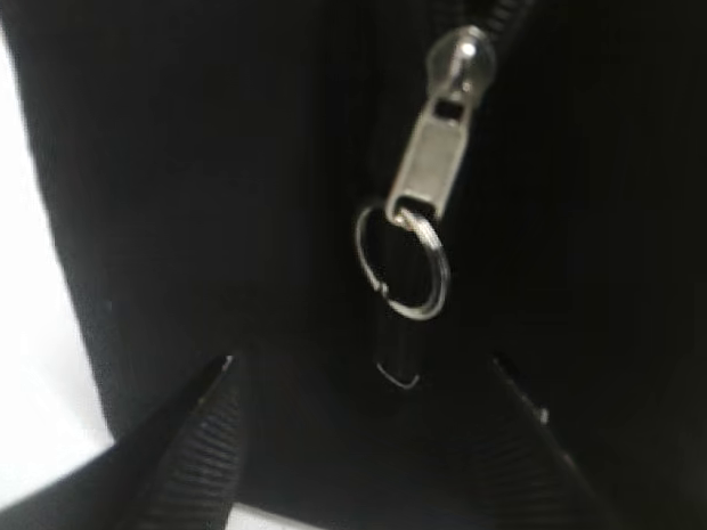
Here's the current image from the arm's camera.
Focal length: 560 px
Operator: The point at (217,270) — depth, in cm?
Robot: 15.1 centimeters from the camera.
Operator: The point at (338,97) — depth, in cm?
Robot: 12.9 centimeters from the camera.
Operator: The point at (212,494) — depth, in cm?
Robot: 9.8 centimeters from the camera.
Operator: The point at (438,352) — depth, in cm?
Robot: 14.1 centimeters from the camera.
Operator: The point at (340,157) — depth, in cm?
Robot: 13.5 centimeters from the camera.
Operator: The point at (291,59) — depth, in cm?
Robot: 12.9 centimeters from the camera.
